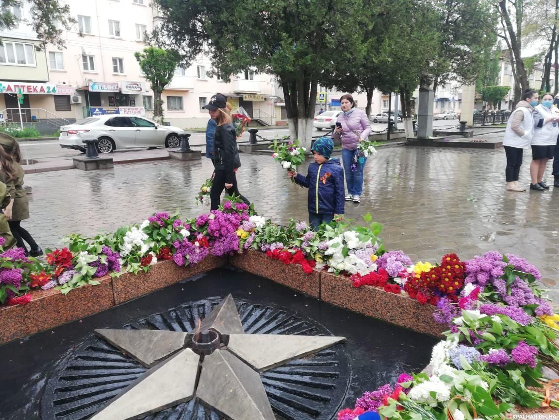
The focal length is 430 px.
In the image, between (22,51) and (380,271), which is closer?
(380,271)

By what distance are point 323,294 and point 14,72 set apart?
36336mm

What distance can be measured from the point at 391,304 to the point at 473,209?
4542 mm

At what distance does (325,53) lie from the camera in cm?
1295

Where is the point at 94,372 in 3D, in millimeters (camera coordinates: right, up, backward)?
(-1222, -1068, -2859)

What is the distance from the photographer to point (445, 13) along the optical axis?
64.6ft

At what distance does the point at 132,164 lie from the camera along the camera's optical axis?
1388cm

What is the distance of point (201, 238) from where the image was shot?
439 centimetres

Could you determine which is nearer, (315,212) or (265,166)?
(315,212)

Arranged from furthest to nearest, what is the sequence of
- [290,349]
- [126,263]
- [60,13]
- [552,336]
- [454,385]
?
[60,13]
[126,263]
[290,349]
[552,336]
[454,385]

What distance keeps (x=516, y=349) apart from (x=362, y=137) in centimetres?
528

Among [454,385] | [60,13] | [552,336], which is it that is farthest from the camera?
[60,13]

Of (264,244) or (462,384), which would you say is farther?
(264,244)

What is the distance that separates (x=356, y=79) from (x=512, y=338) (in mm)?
17466

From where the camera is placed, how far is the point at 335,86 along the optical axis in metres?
19.7

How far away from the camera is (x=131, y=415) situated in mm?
2387

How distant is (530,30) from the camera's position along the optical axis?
23.8 m

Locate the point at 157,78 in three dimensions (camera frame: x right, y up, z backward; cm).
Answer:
(-933, 1004, -3325)

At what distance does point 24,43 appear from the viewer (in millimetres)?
32156

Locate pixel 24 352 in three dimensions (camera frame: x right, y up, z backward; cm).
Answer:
(-184, -103, -312)

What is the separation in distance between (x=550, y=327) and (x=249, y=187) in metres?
7.52

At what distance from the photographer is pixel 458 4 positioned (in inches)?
770

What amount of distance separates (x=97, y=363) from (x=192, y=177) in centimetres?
842
